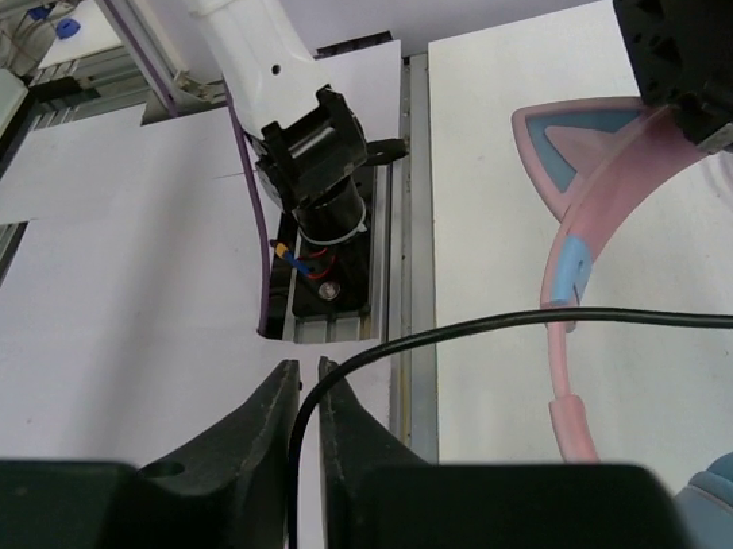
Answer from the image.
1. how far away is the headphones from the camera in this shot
about 17.4 cm
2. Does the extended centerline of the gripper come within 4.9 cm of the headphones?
no
